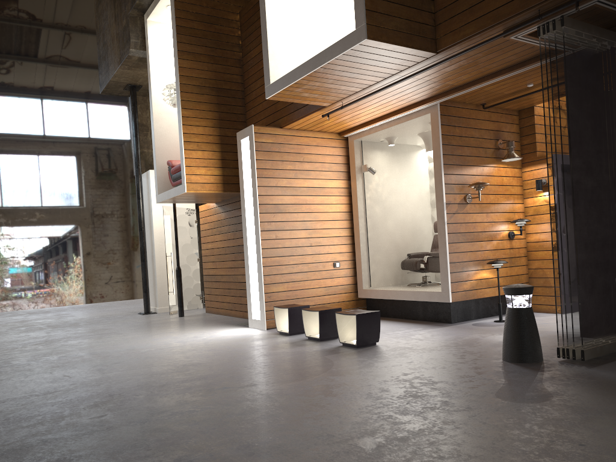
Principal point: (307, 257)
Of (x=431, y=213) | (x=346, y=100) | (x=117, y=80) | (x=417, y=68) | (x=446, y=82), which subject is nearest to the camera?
(x=417, y=68)

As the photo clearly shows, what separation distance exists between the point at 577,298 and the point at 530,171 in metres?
3.84

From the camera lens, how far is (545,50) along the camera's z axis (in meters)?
4.71

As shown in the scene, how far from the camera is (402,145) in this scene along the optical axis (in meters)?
9.31

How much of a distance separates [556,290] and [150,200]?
9.39 meters

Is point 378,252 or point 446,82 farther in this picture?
point 378,252

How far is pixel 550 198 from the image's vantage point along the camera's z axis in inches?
187

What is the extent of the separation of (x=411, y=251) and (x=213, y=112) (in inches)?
162

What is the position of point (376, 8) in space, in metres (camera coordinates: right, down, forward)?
(0.65, -2.37, 5.06)

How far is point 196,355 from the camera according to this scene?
6.17 m

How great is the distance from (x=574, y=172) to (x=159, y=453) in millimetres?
3958

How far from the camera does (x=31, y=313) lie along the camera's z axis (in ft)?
46.9

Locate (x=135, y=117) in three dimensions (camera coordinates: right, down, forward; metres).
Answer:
(-3.85, -3.12, 11.87)

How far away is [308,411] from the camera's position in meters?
3.70

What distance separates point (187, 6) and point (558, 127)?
21.3 ft

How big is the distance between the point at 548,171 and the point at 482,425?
8.61 ft

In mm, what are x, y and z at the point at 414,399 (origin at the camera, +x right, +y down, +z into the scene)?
(764, 1018, 3833)

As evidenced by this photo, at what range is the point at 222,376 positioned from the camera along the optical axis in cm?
499

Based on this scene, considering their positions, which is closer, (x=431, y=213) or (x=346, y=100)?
(x=346, y=100)

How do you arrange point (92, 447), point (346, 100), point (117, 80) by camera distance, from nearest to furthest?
1. point (92, 447)
2. point (346, 100)
3. point (117, 80)

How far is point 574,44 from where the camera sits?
15.2 ft

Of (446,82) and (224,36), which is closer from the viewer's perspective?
(446,82)

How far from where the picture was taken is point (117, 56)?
35.2ft
